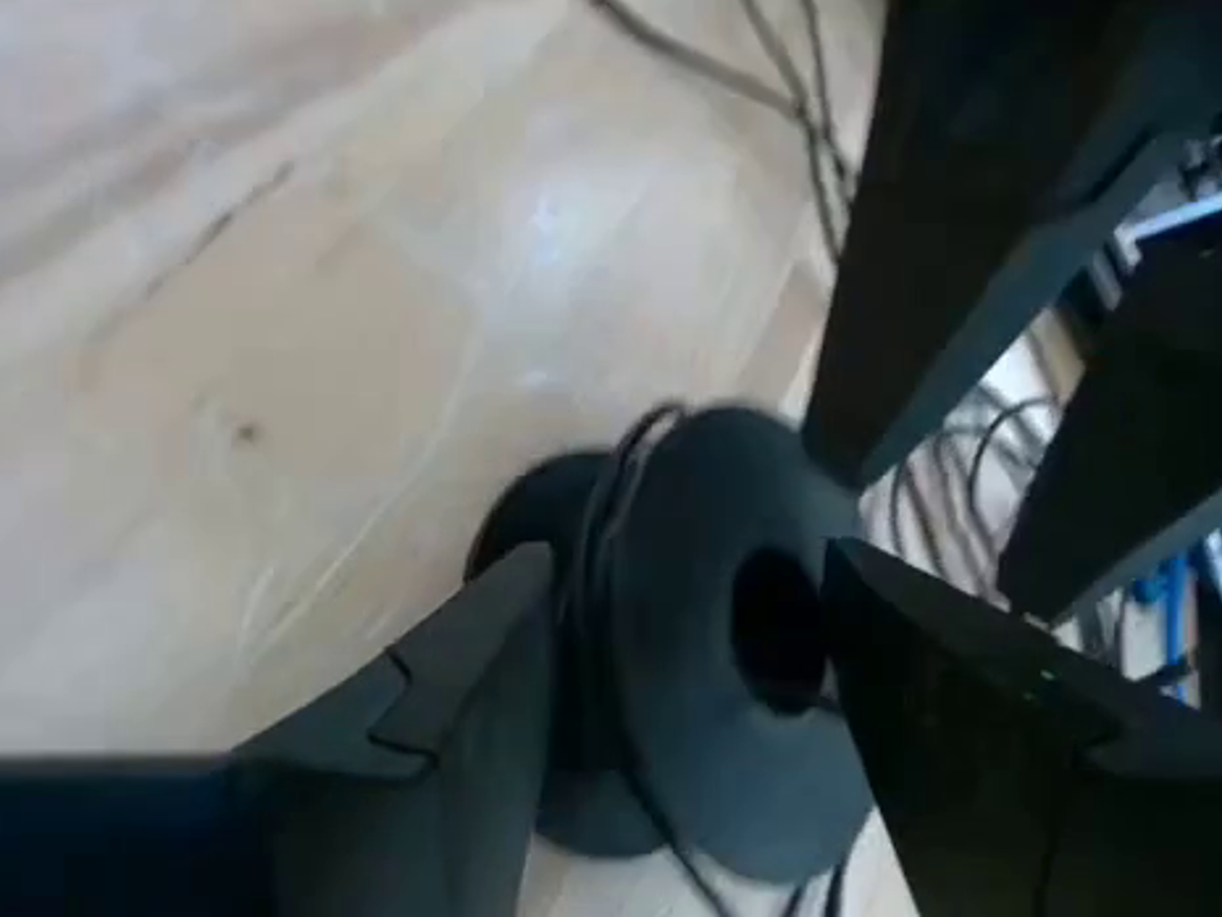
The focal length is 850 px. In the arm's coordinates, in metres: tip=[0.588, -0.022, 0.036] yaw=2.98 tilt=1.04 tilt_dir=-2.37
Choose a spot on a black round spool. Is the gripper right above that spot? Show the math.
Black round spool: at (710, 645)
Going straight down, the gripper lands at: (651, 587)
Error right in the image ≈ 0.011 m
Error up in the image ≈ -0.006 m
Image right, in the arm's axes = (cos(yaw), sin(yaw)) = (cos(2.98), sin(2.98)) = (-0.987, 0.161)
Image up, in the arm's axes = (-sin(yaw), cos(yaw)) = (-0.161, -0.987)
Move = error right × image right + error up × image up = 0.011 × (-0.987, 0.161) + (-0.006) × (-0.161, -0.987) = (-0.010, 0.008) m
Goal = tip + move = (0.588, -0.022) + (-0.010, 0.008) = (0.578, -0.014) m
Distance to move = √((-0.010)² + 0.008²) = 0.013 m
Lined up (within 0.02 m)? 0.013 < 0.02, so yes
